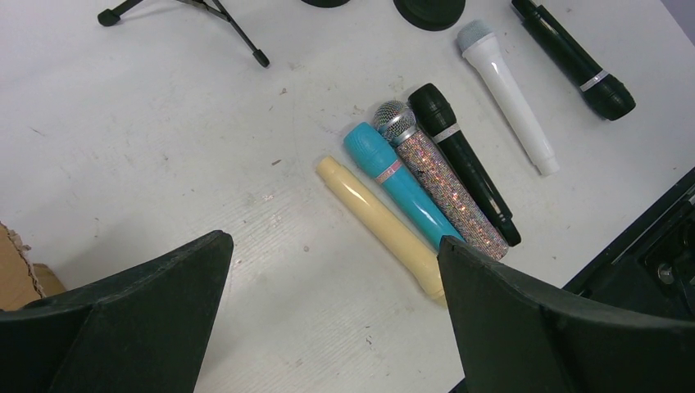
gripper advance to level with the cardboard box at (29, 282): 16 mm
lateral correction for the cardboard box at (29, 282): left
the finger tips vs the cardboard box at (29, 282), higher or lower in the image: higher
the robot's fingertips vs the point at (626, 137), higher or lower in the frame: lower
